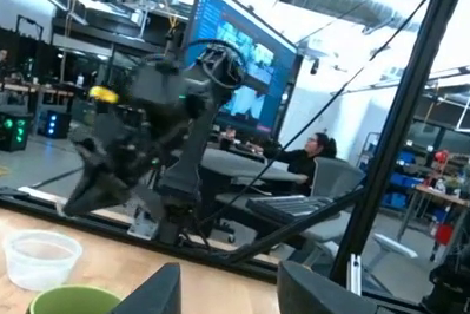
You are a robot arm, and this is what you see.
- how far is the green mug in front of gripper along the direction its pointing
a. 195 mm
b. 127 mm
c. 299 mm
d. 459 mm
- a. 195 mm
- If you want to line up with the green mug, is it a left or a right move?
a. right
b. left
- b. left
